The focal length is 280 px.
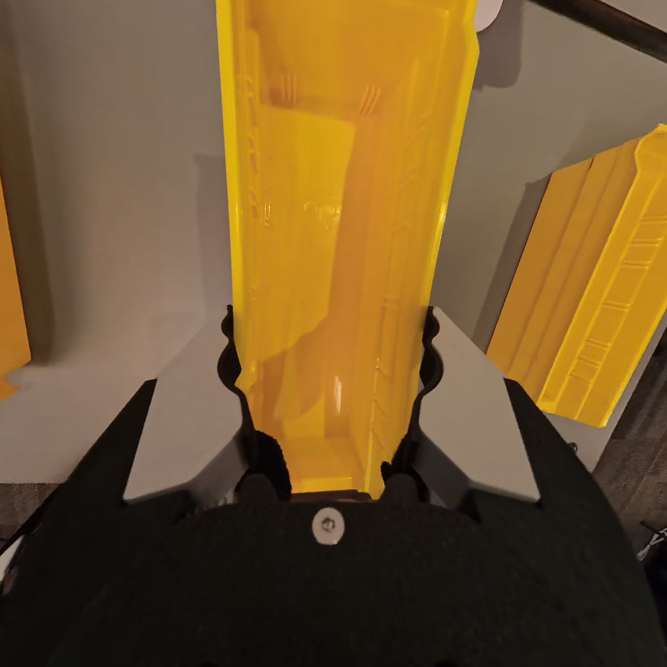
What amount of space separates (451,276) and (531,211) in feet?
0.395

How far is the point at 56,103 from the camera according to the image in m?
0.233

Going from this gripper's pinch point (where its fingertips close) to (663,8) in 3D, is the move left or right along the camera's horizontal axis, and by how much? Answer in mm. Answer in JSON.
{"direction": "right", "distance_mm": 347}

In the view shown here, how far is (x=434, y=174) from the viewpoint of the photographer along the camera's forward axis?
0.132 meters

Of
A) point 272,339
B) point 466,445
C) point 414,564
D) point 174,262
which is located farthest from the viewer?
point 174,262

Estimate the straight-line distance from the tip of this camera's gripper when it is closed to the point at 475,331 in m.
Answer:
0.292

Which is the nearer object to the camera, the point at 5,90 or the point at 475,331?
the point at 5,90

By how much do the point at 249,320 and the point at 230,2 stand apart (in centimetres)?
11.7

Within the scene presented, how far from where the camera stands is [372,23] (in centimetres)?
13.5

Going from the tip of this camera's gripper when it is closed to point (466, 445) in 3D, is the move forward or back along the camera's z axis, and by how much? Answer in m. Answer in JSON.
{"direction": "back", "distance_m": 0.085}

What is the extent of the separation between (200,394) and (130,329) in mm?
279

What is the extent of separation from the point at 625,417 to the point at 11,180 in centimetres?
227.1

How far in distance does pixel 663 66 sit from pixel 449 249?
30.3cm

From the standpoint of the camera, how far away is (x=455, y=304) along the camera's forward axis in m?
0.356

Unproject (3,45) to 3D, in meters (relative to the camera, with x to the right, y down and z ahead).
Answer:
(-0.257, -0.224, 0.218)

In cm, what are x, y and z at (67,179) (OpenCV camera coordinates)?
(-23.7, -13.8, 24.9)

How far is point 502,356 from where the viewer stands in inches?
13.93

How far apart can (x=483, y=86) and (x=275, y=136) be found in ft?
0.825

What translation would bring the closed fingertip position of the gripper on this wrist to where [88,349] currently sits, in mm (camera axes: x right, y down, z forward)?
(-257, 32, 142)

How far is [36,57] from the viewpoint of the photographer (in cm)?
22.3

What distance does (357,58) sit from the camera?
15.4 cm

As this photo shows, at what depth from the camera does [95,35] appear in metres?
0.225

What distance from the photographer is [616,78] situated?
307 mm

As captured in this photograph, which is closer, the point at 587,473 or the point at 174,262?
the point at 587,473

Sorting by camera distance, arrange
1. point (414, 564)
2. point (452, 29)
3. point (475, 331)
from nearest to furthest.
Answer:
point (414, 564) → point (452, 29) → point (475, 331)

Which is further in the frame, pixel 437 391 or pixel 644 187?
pixel 644 187

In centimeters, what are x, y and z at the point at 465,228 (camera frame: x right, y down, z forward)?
(15.5, -12.3, 32.8)
